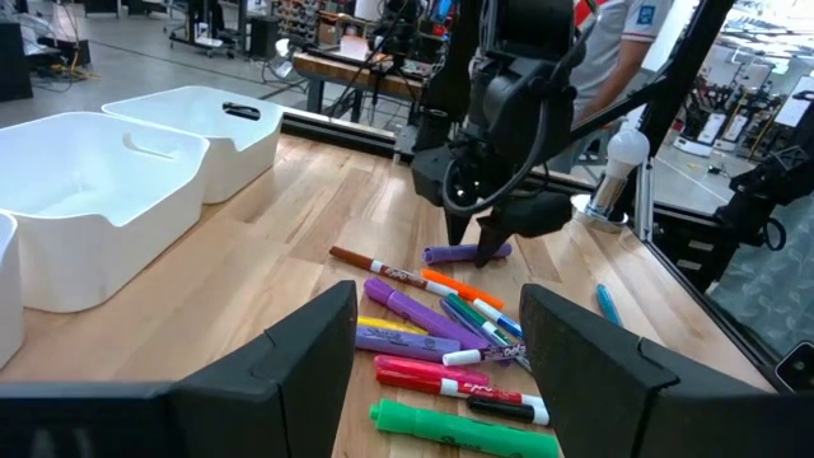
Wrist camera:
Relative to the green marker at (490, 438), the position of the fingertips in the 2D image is higher.
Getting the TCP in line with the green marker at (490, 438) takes 2 in right and 6 in down.
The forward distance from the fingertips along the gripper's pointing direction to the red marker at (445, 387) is 5 in.
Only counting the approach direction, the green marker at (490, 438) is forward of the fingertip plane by 4 in.
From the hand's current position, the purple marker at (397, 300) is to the left.
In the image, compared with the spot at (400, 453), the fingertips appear higher.
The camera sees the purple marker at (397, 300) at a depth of 14 in.
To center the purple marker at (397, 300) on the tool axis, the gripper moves 1 in left and 5 in down.
